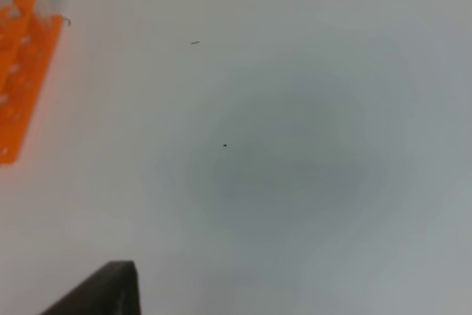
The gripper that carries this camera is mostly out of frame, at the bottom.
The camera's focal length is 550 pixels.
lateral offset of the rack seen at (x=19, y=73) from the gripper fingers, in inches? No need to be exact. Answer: 9in left.
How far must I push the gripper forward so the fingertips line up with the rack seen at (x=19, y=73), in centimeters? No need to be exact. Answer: ~36cm.
